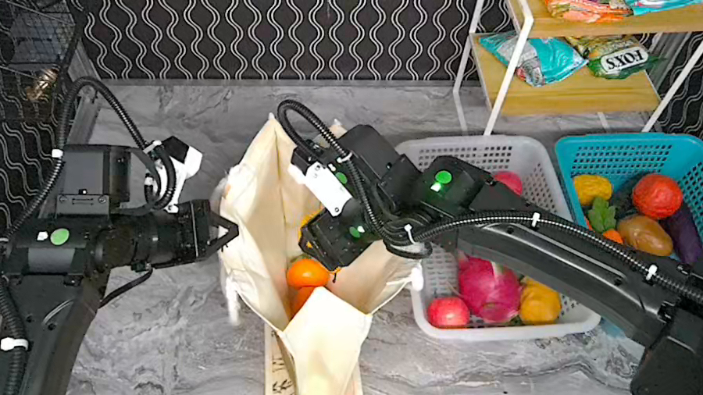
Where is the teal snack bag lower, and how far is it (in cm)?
(544, 60), 100.7 cm
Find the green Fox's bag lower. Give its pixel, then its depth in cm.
(615, 55), 100.9 cm
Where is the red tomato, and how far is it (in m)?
(657, 195), 0.956 m
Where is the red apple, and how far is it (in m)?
(444, 311), 0.855 m
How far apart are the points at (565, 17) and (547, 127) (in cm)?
37.9
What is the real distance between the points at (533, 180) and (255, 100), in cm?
56.9
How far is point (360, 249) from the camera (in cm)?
69.5
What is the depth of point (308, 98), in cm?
120.6
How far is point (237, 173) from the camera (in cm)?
75.2
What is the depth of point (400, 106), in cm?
120.9
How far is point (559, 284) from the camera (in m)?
0.592
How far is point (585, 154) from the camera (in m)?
1.022
